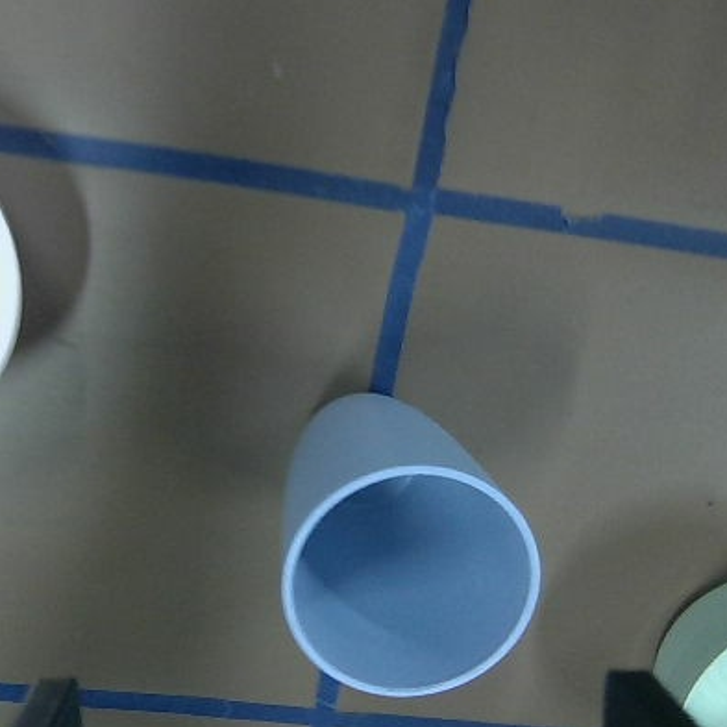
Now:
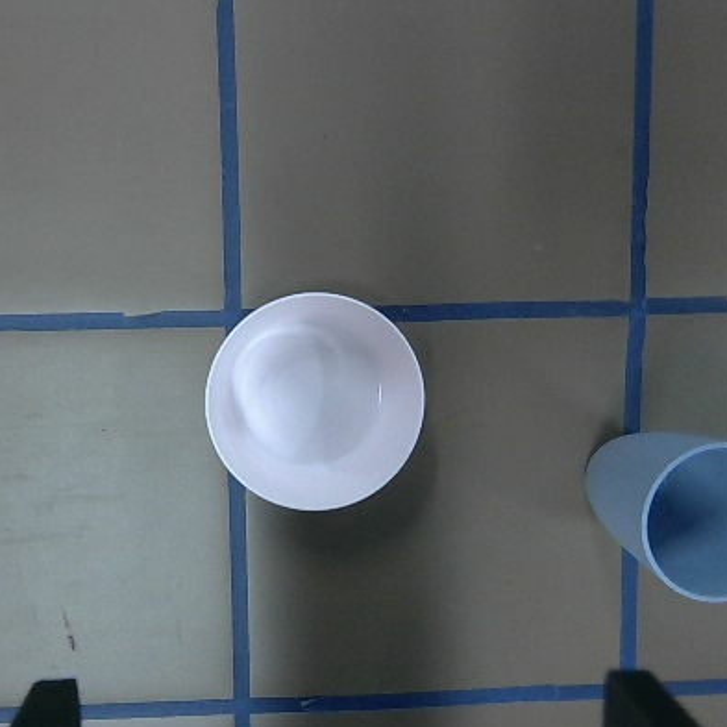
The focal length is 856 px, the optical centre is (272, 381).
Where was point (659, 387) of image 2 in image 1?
[433, 330]
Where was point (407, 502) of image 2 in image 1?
[40, 441]
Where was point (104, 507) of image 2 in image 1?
out of view
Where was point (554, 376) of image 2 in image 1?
[279, 291]
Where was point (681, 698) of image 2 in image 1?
out of view
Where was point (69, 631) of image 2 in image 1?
out of view
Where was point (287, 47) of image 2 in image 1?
out of view
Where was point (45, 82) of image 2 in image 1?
out of view
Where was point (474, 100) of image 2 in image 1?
out of view
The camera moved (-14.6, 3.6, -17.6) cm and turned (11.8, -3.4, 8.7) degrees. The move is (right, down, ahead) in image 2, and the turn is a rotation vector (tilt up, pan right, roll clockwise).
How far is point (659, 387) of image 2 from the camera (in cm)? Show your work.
Match in image 1: (433, 330)
Lens distortion: small
With the camera's turn undone = (433, 330) rotated by (-11.8, 3.4, -8.7) degrees = (491, 479)
Disparity in x = 491 − 659 = -168 px
Pixels from centre = 491 − 272 = 219 px
Depth = (focal length × move right − pixels from centre × move ahead) / disparity = (856 × (-14.6) − 219 × (-17.6)) / (-168) = (-12497.6 − (-3854.4)) / (-168) = -8643.2 / (-168) = 51.4 cm
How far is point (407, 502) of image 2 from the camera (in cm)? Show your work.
Match in image 1: (40, 441)
Lens distortion: small
With the camera's turn undone = (40, 441) rotated by (-11.8, 3.4, -8.7) degrees = (111, 653)
Disparity in x = 111 − 407 = -296 px
Pixels from centre = 111 − 272 = -161 px
Depth = (focal length × move right − pixels from centre × move ahead) / disparity = (856 × (-14.6) − (-161) × (-17.6)) / (-296) = (-12497.6 − 2833.6) / (-296) = -15331.2 / (-296) = 51.8 cm
